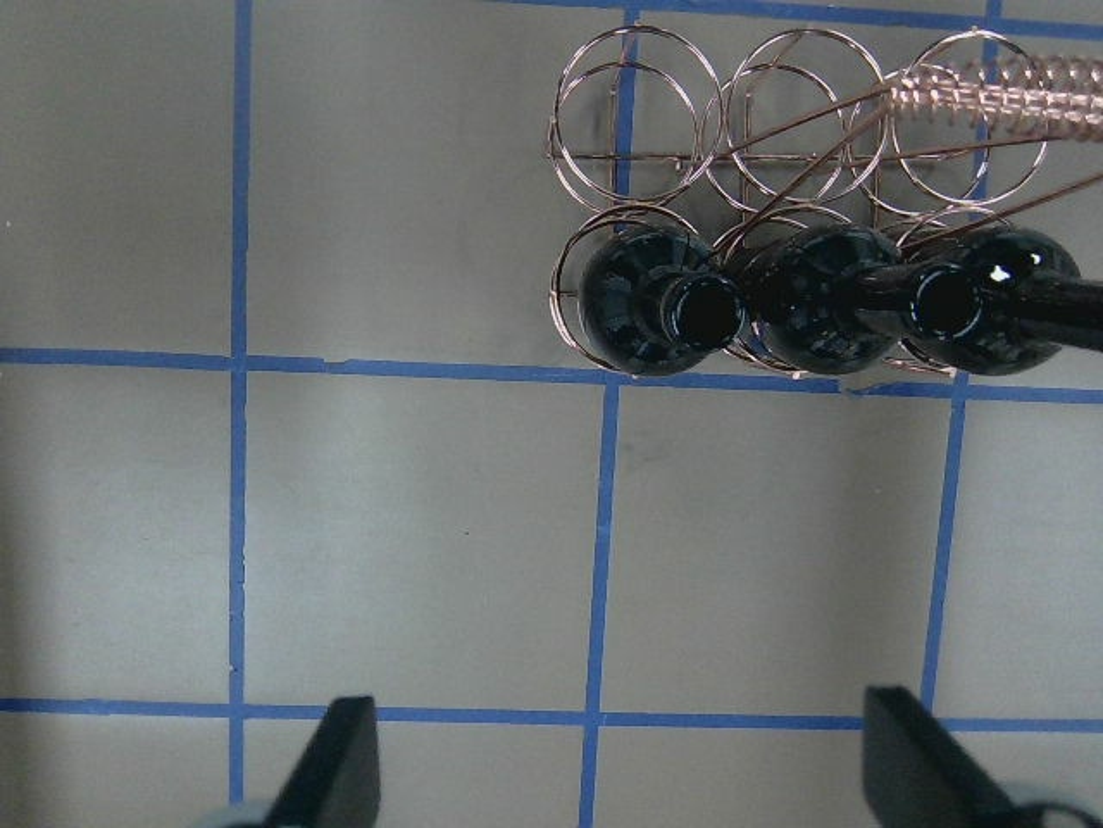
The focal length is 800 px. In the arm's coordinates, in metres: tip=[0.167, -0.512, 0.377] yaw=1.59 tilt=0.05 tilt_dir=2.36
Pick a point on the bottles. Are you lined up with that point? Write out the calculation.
Bottles: at (662, 313)
Going straight down, the gripper lands at: (554, 469)
Error right in the image: about 0.031 m
Error up in the image: about 0.087 m
Image right, in the arm's axes = (cos(yaw), sin(yaw)) = (cos(1.59), sin(1.59)) = (-0.019, 1.000)
Image up, in the arm's axes = (-sin(yaw), cos(yaw)) = (-1.000, -0.019)
Move = error right * image right + error up * image up = 0.031 * (-0.019, 1.000) + 0.087 * (-1.000, -0.019) = (-0.088, 0.029) m
Goal = tip + move = (0.167, -0.512) + (-0.088, 0.029) = (0.079, -0.483) m
Distance to move = sqrt((-0.088)^2 + 0.029^2) = 0.093 m
Lined up (within 0.02 m)? 0.093 >= 0.02, so no
